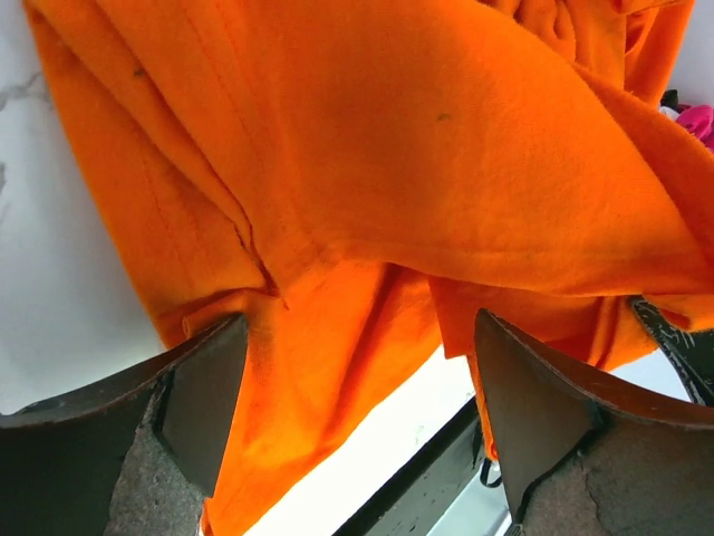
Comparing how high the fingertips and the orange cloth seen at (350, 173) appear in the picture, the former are lower.
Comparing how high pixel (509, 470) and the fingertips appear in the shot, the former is lower.
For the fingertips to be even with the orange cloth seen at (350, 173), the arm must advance 0.9 inches.
